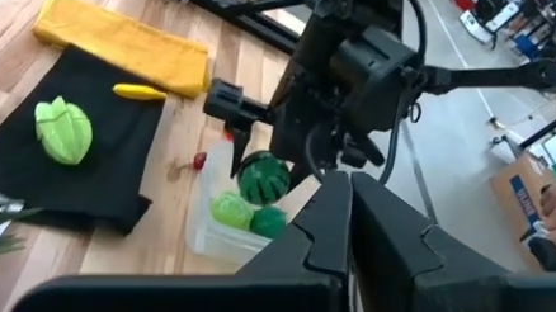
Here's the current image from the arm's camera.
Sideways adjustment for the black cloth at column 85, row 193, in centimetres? left by 25.3
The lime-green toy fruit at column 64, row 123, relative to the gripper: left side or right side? left
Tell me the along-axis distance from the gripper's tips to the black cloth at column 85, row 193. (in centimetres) 27.5
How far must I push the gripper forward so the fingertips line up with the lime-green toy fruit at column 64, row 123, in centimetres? 30.5
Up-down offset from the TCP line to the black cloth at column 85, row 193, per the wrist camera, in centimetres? down by 15.9
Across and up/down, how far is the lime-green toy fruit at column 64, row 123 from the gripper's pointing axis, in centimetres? left by 27.9 / down by 9.3
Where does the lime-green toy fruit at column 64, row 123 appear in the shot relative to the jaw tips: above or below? above
